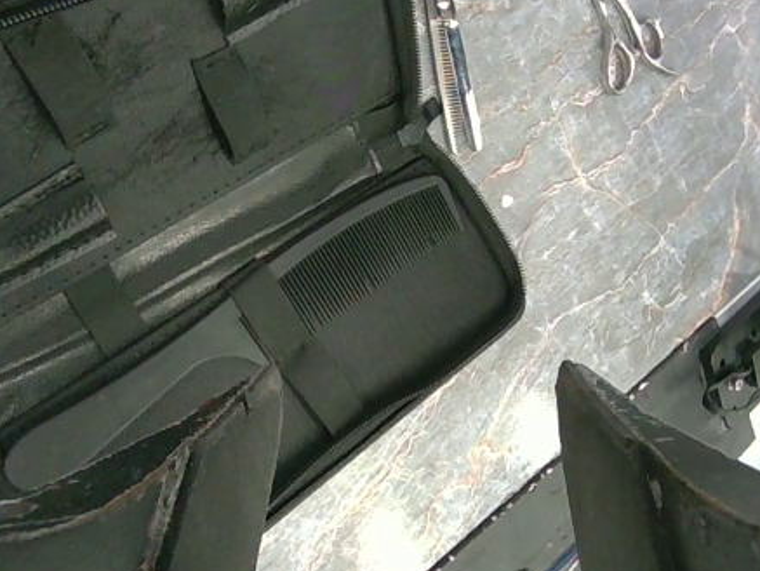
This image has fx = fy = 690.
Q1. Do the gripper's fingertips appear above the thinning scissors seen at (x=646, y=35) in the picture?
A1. No.

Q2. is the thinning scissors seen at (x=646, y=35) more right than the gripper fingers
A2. Yes.

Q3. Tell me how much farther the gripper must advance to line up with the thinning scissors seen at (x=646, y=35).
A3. That'd be 29.1 cm.

